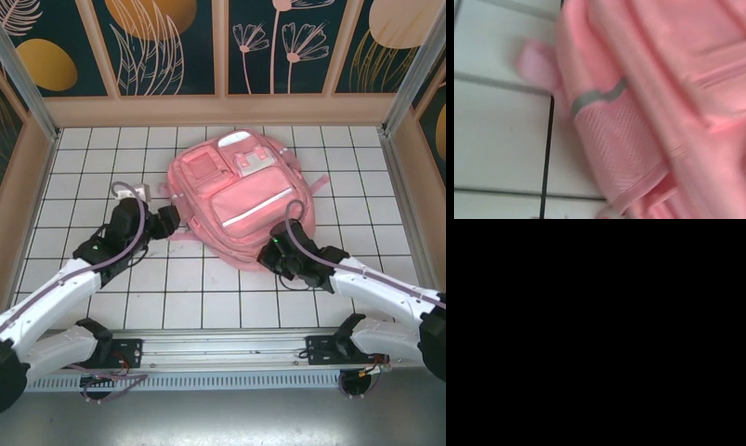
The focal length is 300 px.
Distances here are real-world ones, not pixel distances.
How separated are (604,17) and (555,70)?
0.258 ft

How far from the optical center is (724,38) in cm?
23.9

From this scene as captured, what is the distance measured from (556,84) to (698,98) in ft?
0.489

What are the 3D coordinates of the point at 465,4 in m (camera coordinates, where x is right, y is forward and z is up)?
(-0.133, 0.319, 0.103)

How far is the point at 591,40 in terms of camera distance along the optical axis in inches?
9.78

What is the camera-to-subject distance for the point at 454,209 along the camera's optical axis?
226 millimetres

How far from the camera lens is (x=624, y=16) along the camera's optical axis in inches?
9.49

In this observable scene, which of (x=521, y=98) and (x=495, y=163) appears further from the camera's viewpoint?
(x=521, y=98)

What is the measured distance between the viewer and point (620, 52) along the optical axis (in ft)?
0.764

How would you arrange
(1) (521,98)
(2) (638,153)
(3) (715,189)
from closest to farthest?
(3) (715,189), (2) (638,153), (1) (521,98)

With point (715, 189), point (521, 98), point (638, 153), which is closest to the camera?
point (715, 189)

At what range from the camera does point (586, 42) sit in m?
0.247

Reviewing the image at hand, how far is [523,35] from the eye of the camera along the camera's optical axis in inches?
12.79

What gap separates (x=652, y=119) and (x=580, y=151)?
9.2cm

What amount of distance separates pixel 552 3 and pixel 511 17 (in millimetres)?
55

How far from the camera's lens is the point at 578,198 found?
0.258m

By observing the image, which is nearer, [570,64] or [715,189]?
[715,189]

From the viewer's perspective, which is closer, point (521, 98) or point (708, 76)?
point (708, 76)

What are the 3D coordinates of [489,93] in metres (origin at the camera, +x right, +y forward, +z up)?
(-0.098, 0.281, 0.014)

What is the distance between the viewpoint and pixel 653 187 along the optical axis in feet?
0.703

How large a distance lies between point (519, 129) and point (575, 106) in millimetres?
65

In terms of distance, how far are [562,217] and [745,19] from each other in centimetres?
23.0

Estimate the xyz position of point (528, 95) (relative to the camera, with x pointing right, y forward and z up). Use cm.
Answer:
(-6.6, 29.2, 1.2)
